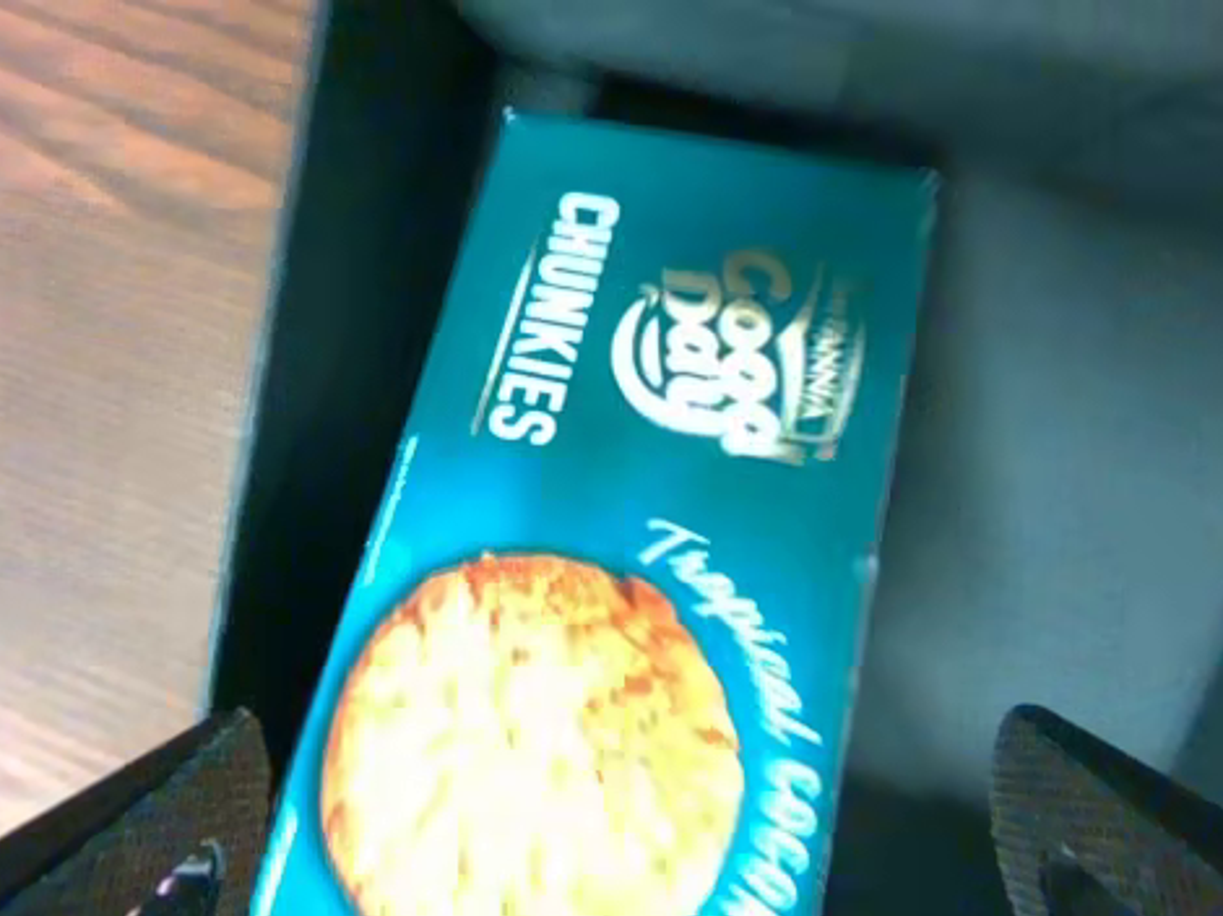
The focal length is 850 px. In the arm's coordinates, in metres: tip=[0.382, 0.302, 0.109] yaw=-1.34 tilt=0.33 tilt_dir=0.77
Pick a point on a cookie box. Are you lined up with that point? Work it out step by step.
Cookie box: at (625, 573)
Going straight down, the gripper lands at: (653, 670)
Offset right in the image ≈ -0.005 m
Offset up in the image ≈ 0.013 m
Image right, in the arm's axes = (cos(yaw), sin(yaw)) = (cos(-1.34), sin(-1.34)) = (0.229, -0.973)
Image up, in the arm's axes = (-sin(yaw), cos(yaw)) = (0.973, 0.229)
Move = offset right × image right + offset up × image up = -0.005 × (0.229, -0.973) + 0.013 × (0.973, 0.229) = (0.012, 0.008) m
Target = tip + move = (0.382, 0.302) + (0.012, 0.008) = (0.394, 0.310) m
Length of the move = √(0.012² + 0.008²) = 0.014 m
Lined up (within 0.02 m)? 0.014 < 0.02, so yes
